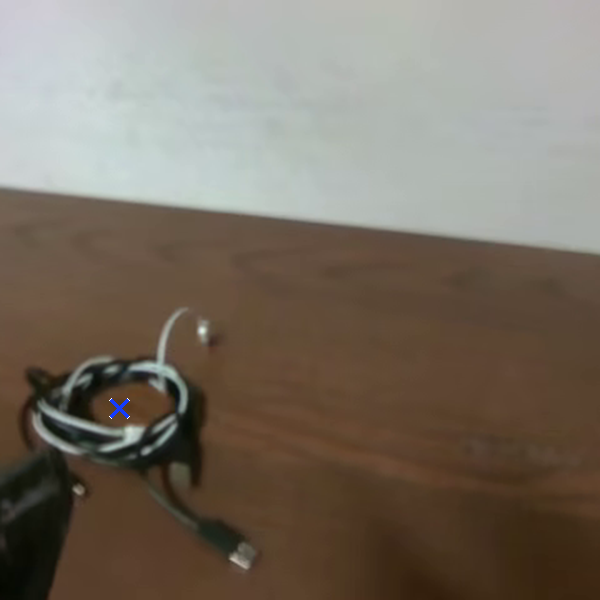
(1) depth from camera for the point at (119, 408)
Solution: I'd say 41.9 centimeters.
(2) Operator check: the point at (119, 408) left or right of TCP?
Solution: My answer: left.
